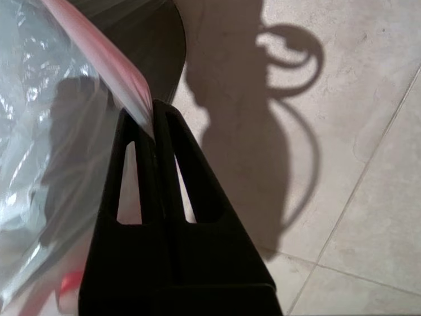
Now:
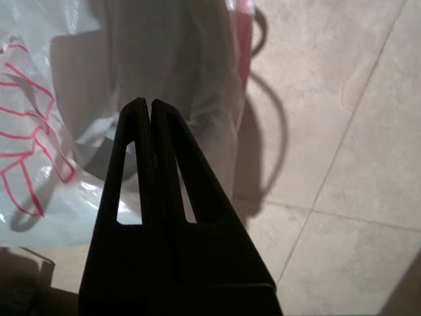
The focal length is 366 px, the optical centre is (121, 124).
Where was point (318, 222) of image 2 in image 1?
[323, 277]
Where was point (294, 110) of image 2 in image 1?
[300, 156]
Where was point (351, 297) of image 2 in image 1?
out of view
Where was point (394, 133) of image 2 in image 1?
[412, 191]
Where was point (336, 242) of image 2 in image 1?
[342, 302]
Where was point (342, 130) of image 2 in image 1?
[353, 181]
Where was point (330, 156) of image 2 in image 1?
[339, 208]
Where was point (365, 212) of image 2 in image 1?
[376, 273]
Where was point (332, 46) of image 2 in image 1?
[345, 91]
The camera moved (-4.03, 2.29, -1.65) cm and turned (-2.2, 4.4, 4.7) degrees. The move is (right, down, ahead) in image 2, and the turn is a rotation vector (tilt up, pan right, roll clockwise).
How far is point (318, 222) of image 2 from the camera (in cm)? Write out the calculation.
Same point in image 1: (323, 277)
Lens distortion: small
Corrected for the turn = (323, 277) rotated by (2.2, -4.4, -4.7) degrees = (296, 240)
Disparity in x = 296 − 318 = -22 px
Pixels from centre = 296 − 121 = 175 px
Depth = (focal length × move right − pixels from centre × move ahead) ÷ disparity = (366 × (-4.03) − 175 × (-1.65)) ÷ (-22) = (-1474.98 − (-288.75)) ÷ (-22) = -1186.23 ÷ (-22) = 53.9 cm
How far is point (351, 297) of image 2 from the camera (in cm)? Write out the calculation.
Same point in image 1: out of view, so can't triangulate
Estimated depth ≈ 58.9 cm
